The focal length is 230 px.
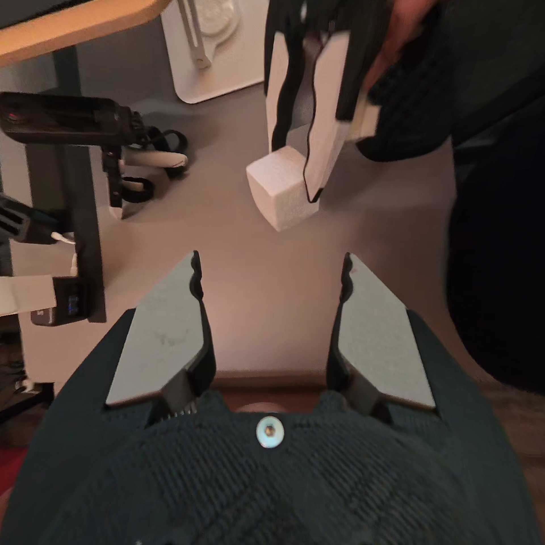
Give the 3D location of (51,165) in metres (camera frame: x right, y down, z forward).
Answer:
(-0.397, -0.192, 0.412)

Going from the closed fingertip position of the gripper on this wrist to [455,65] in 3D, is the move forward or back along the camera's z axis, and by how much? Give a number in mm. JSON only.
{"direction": "forward", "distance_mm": 144}

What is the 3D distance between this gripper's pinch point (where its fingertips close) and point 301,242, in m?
0.20

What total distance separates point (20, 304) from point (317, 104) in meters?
0.43

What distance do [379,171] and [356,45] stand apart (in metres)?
0.23

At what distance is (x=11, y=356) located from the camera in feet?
4.62

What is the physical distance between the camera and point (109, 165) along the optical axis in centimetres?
28.6

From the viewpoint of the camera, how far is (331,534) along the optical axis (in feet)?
0.12

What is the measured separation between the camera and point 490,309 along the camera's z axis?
0.25m

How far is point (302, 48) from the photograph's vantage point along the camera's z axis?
167 mm

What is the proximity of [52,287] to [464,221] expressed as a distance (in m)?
0.59

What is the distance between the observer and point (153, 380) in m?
0.06

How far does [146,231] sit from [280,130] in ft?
0.96

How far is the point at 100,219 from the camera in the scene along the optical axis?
401 millimetres

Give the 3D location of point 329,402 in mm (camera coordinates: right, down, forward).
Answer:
(14, 33, 58)

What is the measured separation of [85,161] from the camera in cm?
40.1

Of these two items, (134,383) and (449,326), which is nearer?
(134,383)

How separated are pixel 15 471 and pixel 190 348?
218.8 centimetres

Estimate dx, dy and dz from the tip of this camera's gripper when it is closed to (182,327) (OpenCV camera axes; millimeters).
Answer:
(-31, 34, -73)

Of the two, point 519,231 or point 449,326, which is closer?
point 519,231

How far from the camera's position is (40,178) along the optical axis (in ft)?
1.37

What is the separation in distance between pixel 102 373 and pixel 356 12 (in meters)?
0.20

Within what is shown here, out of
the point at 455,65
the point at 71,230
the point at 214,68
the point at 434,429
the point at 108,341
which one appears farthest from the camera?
the point at 71,230

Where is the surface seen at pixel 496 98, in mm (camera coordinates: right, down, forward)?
(262, -204, 268)

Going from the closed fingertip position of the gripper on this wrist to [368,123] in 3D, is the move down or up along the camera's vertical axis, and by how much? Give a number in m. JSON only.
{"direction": "up", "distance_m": 0.100}

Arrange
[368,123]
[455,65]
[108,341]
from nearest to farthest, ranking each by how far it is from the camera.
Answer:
1. [108,341]
2. [368,123]
3. [455,65]

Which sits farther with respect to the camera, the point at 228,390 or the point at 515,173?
the point at 228,390
